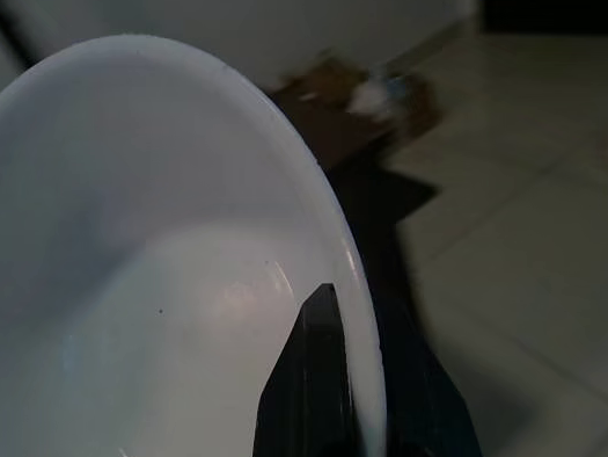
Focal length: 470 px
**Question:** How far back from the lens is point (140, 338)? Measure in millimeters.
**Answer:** 130 millimeters

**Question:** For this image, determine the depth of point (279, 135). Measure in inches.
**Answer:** 3.0 inches

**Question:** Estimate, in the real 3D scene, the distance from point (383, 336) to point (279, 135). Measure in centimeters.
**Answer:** 3.7 centimeters

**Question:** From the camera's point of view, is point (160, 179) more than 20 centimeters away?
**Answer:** no

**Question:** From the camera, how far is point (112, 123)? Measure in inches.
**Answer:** 4.3 inches

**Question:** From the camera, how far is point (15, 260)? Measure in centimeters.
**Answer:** 13.4 centimeters

